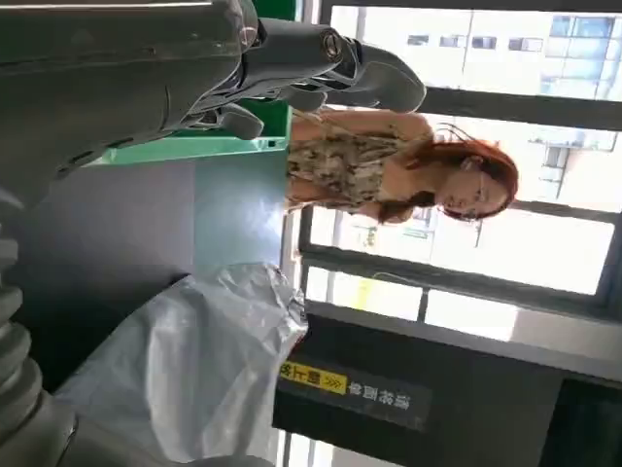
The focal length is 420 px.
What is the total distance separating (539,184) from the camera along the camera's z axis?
6.719 ft

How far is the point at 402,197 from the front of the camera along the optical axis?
1140 mm

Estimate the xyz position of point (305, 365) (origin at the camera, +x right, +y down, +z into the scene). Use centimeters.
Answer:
(-0.5, 13.4, 42.2)

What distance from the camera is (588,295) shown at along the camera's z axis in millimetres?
2032

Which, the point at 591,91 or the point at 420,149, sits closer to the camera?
the point at 420,149

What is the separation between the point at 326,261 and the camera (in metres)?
2.494

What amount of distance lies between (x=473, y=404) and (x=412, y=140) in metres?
0.829

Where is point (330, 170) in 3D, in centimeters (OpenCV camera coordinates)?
(5.6, -17.3, 115.3)

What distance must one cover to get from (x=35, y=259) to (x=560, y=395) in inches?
16.77

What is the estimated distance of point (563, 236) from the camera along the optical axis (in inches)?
80.24

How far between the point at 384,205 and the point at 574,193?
53.71 inches

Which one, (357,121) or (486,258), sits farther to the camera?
(486,258)

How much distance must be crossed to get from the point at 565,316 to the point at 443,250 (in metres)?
0.675

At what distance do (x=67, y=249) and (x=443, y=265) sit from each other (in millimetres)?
2155

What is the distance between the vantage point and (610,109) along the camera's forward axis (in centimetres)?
189.0

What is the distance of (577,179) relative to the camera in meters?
1.983

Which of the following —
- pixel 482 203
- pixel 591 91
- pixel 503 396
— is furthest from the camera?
pixel 591 91

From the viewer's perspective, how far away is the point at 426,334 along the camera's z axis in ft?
1.264

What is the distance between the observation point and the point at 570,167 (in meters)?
1.989

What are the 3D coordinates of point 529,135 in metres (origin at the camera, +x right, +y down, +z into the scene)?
(1.088, -0.487, 2.044)

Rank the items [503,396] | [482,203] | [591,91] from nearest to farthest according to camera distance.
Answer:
[503,396], [482,203], [591,91]
